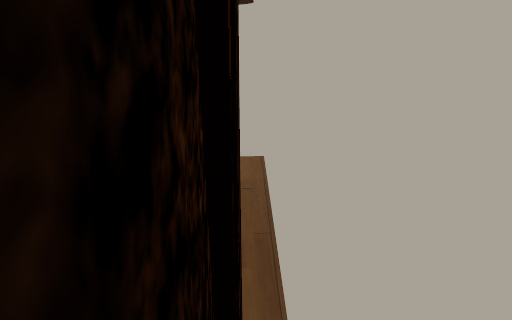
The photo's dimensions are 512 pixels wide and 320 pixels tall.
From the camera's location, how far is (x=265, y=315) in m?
2.137

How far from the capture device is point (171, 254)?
0.327 meters

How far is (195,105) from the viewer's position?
53.4 centimetres

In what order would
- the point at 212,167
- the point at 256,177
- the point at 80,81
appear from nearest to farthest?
the point at 80,81, the point at 212,167, the point at 256,177

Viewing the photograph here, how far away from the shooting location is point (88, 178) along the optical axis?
14.7 cm

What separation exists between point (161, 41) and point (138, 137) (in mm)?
110

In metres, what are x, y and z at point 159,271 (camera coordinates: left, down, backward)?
(0.073, 0.085, -0.277)

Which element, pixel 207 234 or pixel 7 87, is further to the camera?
pixel 207 234

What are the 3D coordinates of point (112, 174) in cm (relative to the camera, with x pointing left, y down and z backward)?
(6.9, 0.7, -17.5)

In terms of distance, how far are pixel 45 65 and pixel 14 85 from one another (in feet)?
0.062

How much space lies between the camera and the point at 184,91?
1.385ft

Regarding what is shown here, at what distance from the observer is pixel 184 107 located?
42.1 cm

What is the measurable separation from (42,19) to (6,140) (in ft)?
0.140

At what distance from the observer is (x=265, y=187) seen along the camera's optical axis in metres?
3.300

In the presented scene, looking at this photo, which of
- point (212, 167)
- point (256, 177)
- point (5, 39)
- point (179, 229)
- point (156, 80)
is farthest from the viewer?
point (256, 177)

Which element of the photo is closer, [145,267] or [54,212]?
[54,212]

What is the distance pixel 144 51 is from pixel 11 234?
6.68 inches

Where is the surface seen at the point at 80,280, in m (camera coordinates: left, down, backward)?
(0.066, 0.046, -0.138)

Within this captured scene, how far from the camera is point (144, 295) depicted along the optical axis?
0.761ft

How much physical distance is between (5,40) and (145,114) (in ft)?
0.477

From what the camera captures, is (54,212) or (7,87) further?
(54,212)

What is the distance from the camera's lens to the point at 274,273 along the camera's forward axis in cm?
241.7

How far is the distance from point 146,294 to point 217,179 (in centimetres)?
8.9
